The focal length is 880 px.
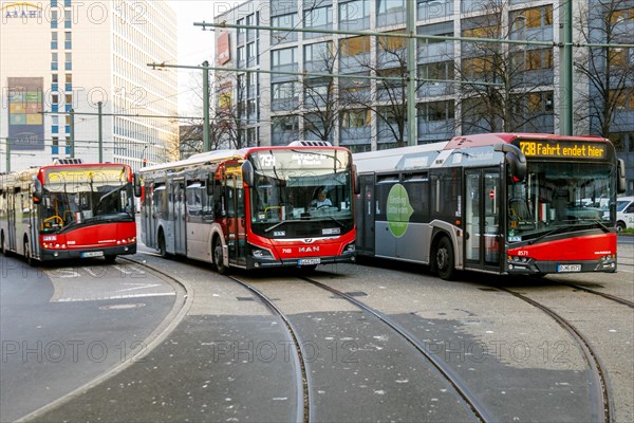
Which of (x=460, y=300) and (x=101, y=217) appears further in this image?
(x=101, y=217)

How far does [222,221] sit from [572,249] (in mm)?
7347

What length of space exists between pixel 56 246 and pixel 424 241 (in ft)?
30.9

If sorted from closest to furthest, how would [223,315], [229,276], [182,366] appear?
[182,366] → [223,315] → [229,276]

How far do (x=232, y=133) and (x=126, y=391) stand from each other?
49.2 metres

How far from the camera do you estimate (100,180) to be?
22.5m

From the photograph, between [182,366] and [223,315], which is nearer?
[182,366]

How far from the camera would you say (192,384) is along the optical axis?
768 centimetres

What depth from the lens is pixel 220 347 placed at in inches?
376

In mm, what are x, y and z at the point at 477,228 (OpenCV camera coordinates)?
(2866, 312, 15836)

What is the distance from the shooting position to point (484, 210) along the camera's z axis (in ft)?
51.0

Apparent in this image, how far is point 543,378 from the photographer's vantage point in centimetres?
786

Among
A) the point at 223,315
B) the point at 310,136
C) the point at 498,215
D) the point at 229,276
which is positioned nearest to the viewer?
the point at 223,315

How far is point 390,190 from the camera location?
19609 mm

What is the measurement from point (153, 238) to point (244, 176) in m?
9.77

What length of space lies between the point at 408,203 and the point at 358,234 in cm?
313

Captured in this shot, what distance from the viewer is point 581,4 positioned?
47.2 meters

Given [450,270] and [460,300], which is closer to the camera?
[460,300]

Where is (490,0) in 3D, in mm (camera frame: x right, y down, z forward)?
(8015, -9720, 40781)

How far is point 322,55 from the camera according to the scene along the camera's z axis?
5109 cm

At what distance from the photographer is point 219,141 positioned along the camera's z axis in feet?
186

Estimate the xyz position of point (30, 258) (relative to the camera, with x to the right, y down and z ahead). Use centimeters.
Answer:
(-770, 126, 2373)

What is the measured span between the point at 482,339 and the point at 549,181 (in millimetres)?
5861
